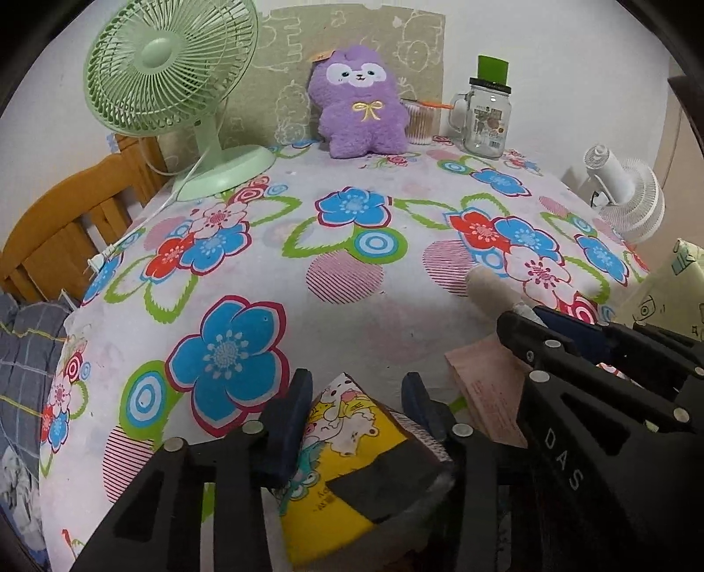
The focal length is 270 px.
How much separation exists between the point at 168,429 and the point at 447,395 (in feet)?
0.515

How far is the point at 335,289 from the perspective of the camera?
180 mm

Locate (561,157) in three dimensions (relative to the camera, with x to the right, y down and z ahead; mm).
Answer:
(575, -418, 500)

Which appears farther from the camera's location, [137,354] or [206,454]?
[137,354]

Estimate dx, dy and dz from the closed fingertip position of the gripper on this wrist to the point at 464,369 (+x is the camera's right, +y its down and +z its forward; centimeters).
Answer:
(5.9, -0.2, 0.3)

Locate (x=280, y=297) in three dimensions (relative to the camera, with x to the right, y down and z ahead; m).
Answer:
(-0.050, -0.007, 0.178)

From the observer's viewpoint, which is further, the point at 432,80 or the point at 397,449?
the point at 432,80

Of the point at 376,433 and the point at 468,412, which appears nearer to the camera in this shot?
the point at 376,433

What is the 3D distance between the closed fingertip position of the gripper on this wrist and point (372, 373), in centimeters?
1.4

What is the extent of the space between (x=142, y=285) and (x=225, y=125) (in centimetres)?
36.3

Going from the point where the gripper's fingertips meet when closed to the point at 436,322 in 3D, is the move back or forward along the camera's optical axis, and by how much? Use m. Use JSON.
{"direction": "forward", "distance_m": 0.029}

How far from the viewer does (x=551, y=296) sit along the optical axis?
0.558ft

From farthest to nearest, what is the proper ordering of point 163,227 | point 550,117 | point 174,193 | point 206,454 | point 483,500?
point 550,117, point 174,193, point 163,227, point 206,454, point 483,500

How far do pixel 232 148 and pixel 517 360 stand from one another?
0.499 metres

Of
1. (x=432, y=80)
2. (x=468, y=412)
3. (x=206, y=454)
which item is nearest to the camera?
(x=206, y=454)

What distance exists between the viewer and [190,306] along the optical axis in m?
0.176

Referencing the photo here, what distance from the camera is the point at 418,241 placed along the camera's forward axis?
8.33 inches

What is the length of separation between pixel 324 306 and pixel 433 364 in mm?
75

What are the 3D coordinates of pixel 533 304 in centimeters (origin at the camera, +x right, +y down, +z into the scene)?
(12.9, -0.2, 16.4)

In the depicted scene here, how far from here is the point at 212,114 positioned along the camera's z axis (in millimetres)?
264

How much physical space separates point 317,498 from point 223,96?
0.360 metres

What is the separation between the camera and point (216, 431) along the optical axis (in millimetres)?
119

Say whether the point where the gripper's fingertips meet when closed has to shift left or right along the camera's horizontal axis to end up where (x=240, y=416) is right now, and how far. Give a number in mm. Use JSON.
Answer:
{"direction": "left", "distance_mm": 60}

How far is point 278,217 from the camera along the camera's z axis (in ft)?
0.804

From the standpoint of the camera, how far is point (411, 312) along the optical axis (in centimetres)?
16.5

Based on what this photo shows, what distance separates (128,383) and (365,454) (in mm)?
171

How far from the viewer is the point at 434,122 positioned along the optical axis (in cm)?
37.6
